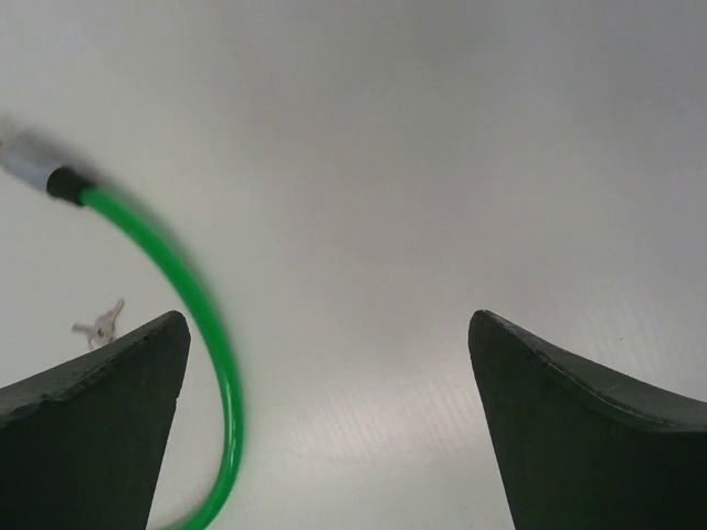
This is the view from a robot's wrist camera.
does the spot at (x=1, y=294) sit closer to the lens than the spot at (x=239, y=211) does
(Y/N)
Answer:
N
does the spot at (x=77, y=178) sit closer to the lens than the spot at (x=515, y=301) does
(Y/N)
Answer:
N
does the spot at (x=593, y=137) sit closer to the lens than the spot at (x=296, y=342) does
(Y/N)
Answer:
Y
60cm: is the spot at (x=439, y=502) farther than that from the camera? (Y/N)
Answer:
N
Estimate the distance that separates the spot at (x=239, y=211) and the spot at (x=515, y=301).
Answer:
Approximately 15.2cm.
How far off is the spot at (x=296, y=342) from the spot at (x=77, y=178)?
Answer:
Around 16.2cm, point to point.
